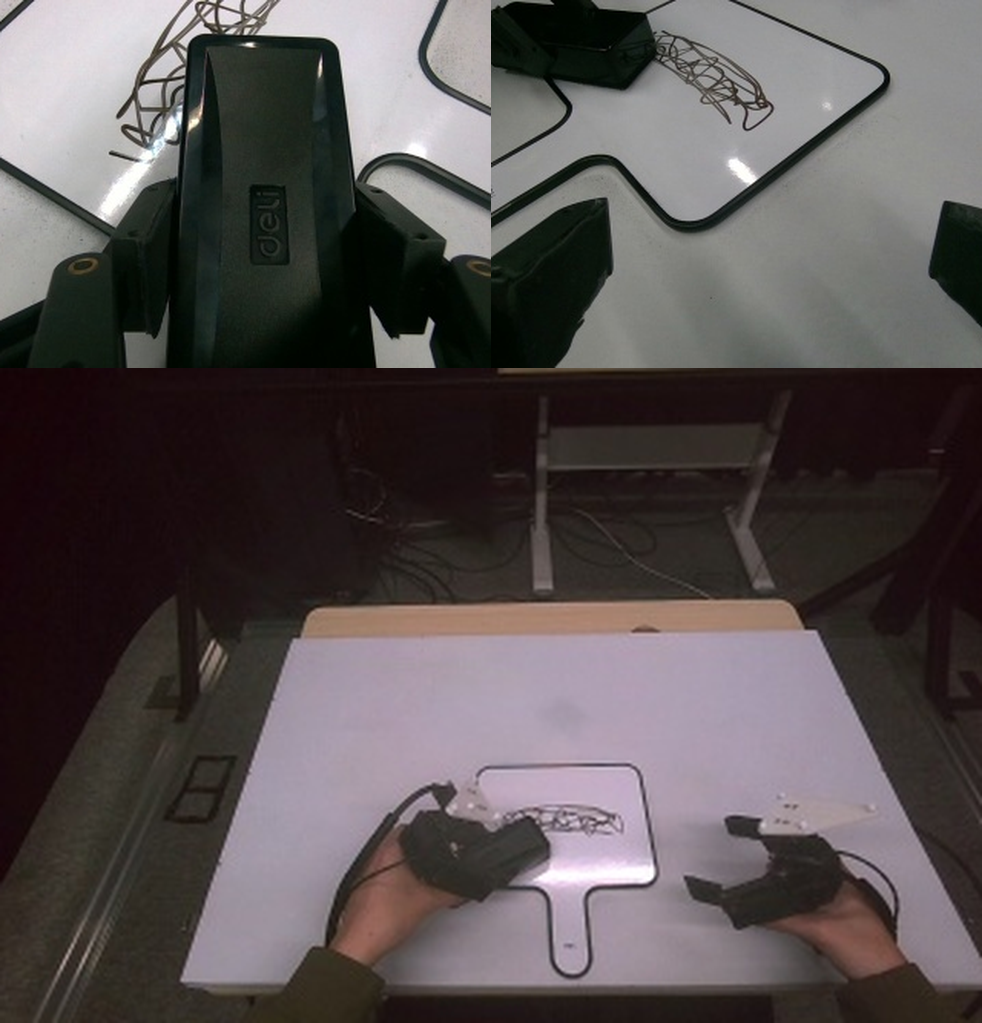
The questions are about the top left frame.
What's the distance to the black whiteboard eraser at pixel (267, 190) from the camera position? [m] 0.081 m
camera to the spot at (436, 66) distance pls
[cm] 15.5 cm
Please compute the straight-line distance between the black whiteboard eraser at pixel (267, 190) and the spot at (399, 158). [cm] 7.7 cm
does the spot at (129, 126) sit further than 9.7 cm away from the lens yes
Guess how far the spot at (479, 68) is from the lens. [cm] 15.8 cm
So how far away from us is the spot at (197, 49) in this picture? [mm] 94 mm
